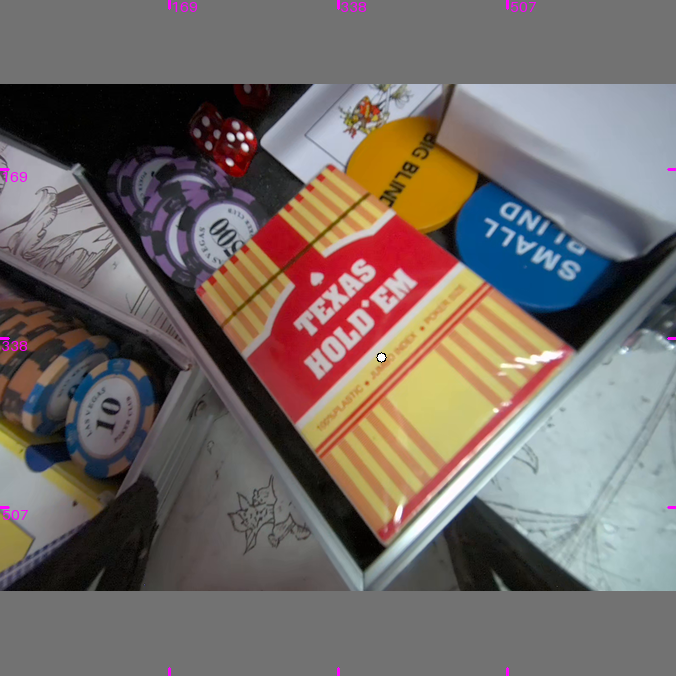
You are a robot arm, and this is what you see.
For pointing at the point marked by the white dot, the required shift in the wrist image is up.
